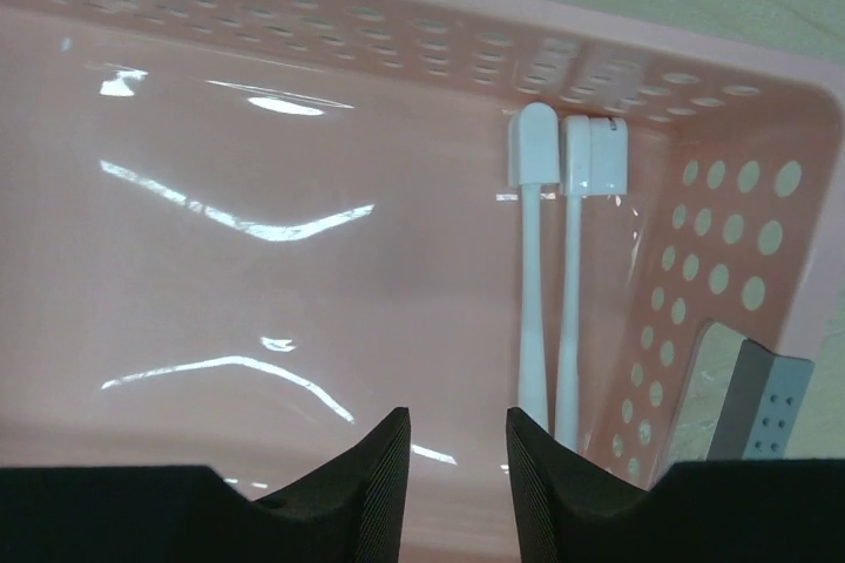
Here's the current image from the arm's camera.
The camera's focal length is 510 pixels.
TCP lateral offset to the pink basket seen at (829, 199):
8.4cm to the right
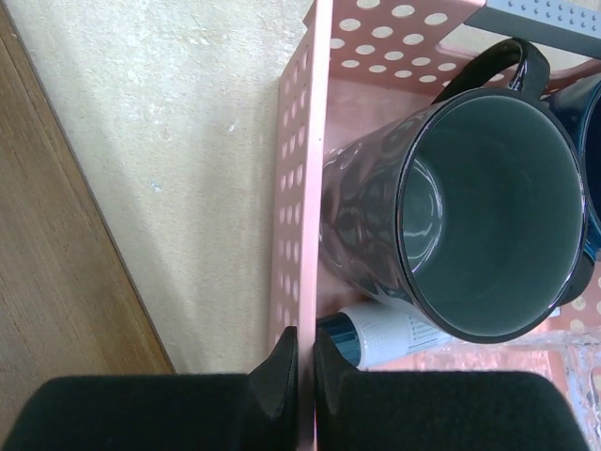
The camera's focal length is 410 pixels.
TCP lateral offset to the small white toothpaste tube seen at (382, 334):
3.6cm to the right
